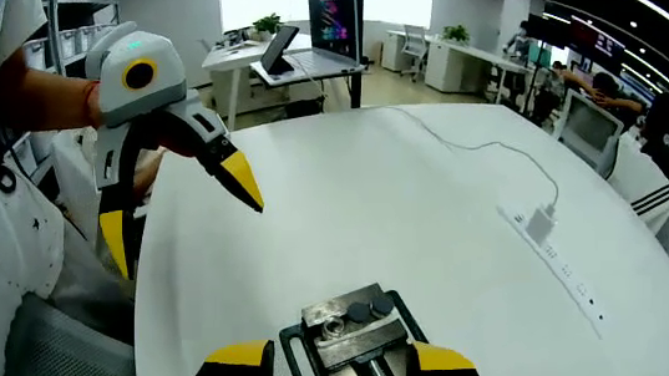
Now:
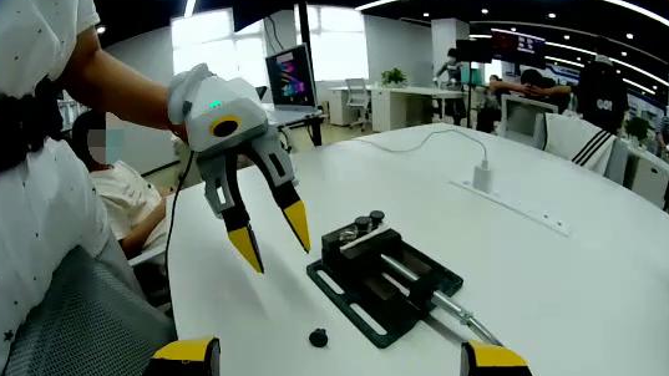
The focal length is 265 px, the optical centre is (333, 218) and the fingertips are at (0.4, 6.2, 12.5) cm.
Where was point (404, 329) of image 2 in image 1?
out of view
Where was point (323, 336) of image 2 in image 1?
out of view
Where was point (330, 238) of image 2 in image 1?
[311, 319]
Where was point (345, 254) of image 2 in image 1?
[322, 356]
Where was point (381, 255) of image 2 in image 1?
[371, 363]
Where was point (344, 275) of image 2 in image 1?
[320, 366]
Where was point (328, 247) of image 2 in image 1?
[305, 328]
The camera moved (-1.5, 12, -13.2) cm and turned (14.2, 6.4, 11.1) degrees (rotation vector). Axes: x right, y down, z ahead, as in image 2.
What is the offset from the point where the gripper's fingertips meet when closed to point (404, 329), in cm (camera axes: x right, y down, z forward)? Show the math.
Match in image 1: out of view, so can't triangulate
Estimated depth ≈ 23.8 cm
Right of the camera ≈ 7.0 cm
Down from the camera ≈ 10.9 cm
Offset = (right, down, depth) - fingertips = (7.0, 10.9, 23.8) - (0.4, 6.2, 12.5) = (6.6, 4.7, 11.3) cm
If I closed now, would that point be between the fingertips? no
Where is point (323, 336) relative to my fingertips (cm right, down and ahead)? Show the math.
Match in image 1: out of view, so can't triangulate
Estimated depth ≈ 23.7 cm
Right of the camera ≈ -1.0 cm
Down from the camera ≈ 11.4 cm
Offset = (right, down, depth) - fingertips = (-1.0, 11.4, 23.7) - (0.4, 6.2, 12.5) = (-1.4, 5.2, 11.2) cm
If I closed now, would that point be between the fingertips? no
